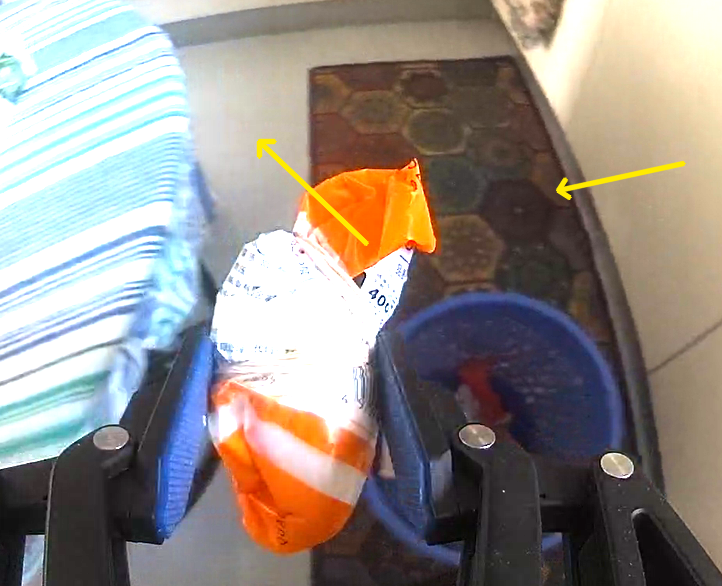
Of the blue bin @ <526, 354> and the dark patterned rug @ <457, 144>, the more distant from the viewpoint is the dark patterned rug.
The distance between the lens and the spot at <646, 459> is 23.1 inches.
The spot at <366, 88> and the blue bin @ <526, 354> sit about 26.2 inches from each other.
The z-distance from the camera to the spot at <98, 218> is 9.8 inches.
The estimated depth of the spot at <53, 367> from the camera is 8.3 inches.
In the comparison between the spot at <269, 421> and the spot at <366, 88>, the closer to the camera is the spot at <269, 421>.
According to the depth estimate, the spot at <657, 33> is 17.0 inches from the camera.
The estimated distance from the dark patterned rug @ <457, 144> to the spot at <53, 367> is 31.6 inches.
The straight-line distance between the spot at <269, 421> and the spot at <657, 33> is 23.6 inches.
